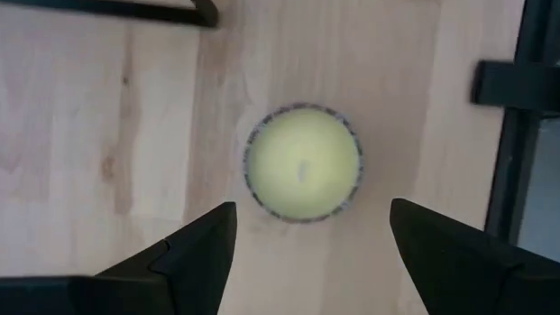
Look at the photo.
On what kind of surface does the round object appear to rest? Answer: It appears to rest on a light-coloured wooden surface.
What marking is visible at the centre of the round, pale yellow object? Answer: There is a small whitish mark at its centre.
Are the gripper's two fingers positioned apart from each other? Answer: Yes, they are apart.
How far back from the lens is the point at (x=205, y=59)? No need to be exact. Answer: about 18cm
